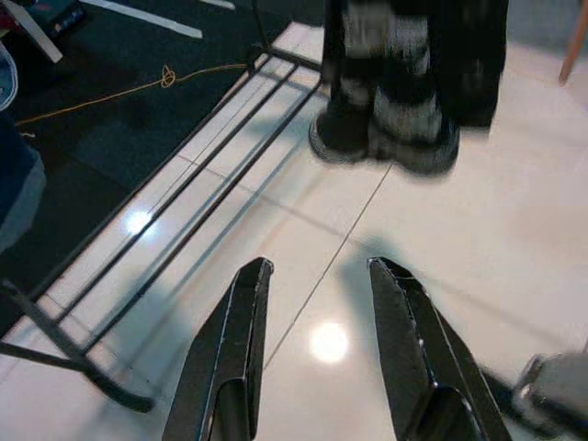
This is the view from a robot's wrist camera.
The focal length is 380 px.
### What is the distance between the camera and the spot at x=228, y=102?
around 1.213 m

### What is the distance between the camera and the spot at x=267, y=180?
around 1.061 m

### What is the distance between the camera and the spot at x=147, y=173?
around 1.106 m

### What is the distance between the camera and the spot at x=228, y=117?
around 1.183 m

### What is the distance between the camera and the spot at x=251, y=219?
around 1.003 m

